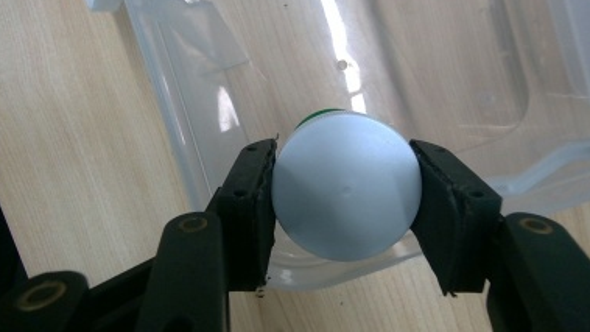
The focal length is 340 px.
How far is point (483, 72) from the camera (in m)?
0.209
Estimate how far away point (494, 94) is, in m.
0.210
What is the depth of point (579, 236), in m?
0.216
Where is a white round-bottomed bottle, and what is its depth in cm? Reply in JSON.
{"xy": [344, 184], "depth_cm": 8.7}
